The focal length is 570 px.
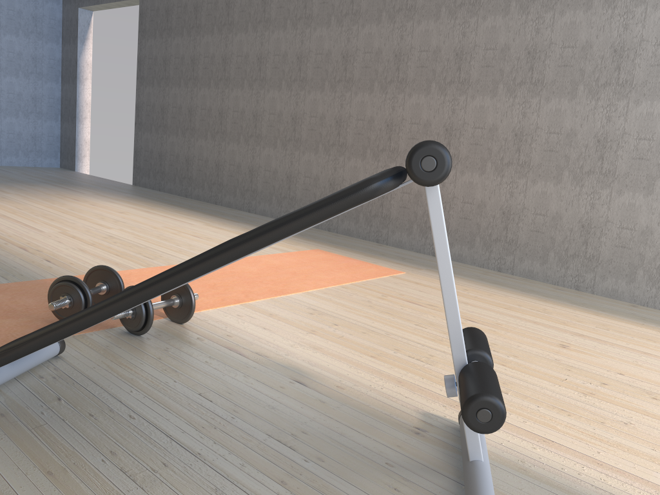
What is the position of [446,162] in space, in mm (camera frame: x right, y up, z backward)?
(204, 149, -1005)

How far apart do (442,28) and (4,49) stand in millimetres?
5831

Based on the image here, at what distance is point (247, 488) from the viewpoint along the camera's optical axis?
120 centimetres

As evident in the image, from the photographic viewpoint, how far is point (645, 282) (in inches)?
126

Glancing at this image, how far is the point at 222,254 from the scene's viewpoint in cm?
115

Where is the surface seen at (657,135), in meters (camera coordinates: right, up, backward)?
(1.78, 0.61, -3.10)

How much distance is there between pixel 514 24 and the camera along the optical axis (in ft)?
11.7

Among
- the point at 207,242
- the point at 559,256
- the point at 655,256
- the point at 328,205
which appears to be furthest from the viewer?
the point at 207,242

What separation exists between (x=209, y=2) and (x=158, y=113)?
135 centimetres

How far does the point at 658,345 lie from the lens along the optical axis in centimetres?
250

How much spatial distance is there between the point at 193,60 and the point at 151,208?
1720 mm

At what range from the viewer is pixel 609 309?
3.07 metres

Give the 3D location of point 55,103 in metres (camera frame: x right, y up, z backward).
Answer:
(-3.68, 1.93, -7.65)

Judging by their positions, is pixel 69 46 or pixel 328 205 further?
pixel 69 46

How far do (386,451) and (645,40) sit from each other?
9.31ft

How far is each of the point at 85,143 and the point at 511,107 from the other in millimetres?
5954

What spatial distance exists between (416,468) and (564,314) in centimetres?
180

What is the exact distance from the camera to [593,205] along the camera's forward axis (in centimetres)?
334

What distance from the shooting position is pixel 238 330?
7.04ft

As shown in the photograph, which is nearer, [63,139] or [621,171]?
[621,171]

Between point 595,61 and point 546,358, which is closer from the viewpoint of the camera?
point 546,358

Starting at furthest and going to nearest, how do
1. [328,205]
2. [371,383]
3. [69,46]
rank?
1. [69,46]
2. [371,383]
3. [328,205]

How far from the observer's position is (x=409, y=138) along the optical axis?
4.14 meters
